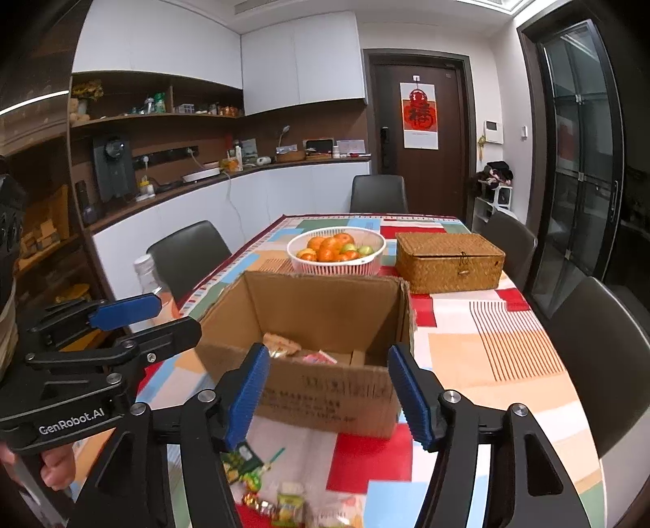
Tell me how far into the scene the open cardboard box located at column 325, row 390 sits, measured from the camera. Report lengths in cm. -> 21.9 centimeters
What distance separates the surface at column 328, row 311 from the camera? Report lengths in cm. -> 35.5 centimeters
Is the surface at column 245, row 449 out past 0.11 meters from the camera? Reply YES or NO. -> YES
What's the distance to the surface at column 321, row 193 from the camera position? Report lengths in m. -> 1.975 meters
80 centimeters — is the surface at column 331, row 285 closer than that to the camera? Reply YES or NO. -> YES
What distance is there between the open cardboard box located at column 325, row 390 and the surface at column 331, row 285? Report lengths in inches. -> 5.8 inches
